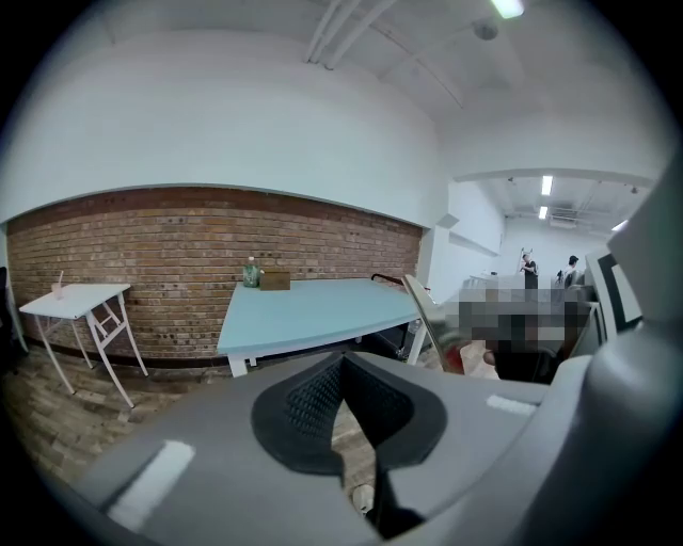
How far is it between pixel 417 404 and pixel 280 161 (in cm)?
128.0

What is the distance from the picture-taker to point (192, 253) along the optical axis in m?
0.884

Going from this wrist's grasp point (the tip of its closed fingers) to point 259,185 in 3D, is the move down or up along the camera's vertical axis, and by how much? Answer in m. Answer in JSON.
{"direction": "up", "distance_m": 0.629}

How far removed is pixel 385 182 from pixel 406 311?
120.0cm

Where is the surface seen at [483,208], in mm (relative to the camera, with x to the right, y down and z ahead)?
(3173, -1430, 2750)

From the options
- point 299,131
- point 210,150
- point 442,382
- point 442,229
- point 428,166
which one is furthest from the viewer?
point 442,229

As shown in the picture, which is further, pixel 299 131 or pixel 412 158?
pixel 412 158

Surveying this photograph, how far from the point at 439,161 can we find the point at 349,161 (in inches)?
60.42

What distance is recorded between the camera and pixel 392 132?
51.26 inches

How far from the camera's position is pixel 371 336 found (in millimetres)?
1676

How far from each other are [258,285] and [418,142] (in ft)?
7.478

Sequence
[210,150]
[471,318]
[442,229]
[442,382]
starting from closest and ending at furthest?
[442,382] → [471,318] → [210,150] → [442,229]

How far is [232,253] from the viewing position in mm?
1027

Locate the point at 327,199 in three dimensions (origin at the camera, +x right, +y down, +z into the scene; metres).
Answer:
(-0.109, -0.557, 1.167)

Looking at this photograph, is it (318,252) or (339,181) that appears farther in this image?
(318,252)

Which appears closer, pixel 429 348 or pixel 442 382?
pixel 442 382

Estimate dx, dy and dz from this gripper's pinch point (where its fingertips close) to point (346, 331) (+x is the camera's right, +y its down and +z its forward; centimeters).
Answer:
(1.2, 18.8, 52.8)

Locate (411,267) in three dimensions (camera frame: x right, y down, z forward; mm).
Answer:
(923, -71, 2021)

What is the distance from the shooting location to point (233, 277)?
41.66 inches

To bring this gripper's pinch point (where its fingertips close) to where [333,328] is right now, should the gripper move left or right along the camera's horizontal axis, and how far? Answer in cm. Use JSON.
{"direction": "left", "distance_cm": 4.0}

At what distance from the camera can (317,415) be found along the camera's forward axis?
0.234 ft

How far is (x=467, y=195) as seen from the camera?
2.222 metres

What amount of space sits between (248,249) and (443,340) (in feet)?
4.094

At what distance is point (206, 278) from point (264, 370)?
50.47 inches

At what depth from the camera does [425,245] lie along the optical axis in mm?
1980

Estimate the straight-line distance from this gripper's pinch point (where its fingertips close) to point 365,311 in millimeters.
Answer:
744

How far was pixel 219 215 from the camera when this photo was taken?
93.2cm
